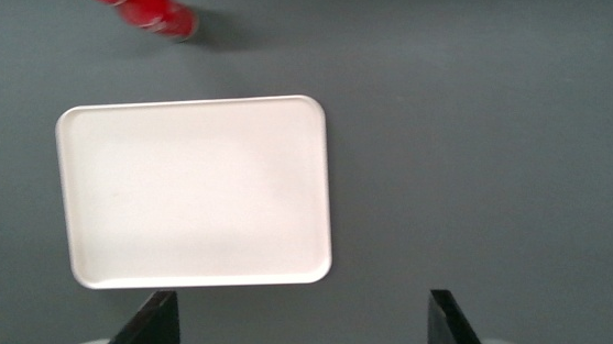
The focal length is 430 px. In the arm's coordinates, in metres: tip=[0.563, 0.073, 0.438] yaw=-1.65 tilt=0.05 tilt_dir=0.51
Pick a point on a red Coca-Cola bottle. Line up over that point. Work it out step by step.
Red Coca-Cola bottle: pixel (140, 2)
Where the gripper would land: (329, 162)
Offset right in the picture ~ -0.195 m
Offset up in the picture ~ 0.193 m
Picture right, in the arm's axes = (cos(yaw), sin(yaw)) = (cos(-1.65), sin(-1.65)) = (-0.079, -0.997)
Picture up, in the arm's axes = (-sin(yaw), cos(yaw)) = (0.997, -0.079)
Move = offset right * picture right + offset up * picture up = -0.195 * (-0.079, -0.997) + 0.193 * (0.997, -0.079) = (0.208, 0.179) m
New position = tip + move = (0.563, 0.073) + (0.208, 0.179) = (0.771, 0.252) m
Distance to move = sqrt(0.208**2 + 0.179**2) = 0.274 m
Lined up before moving (within 0.02 m)? 0.274 >= 0.02, so no
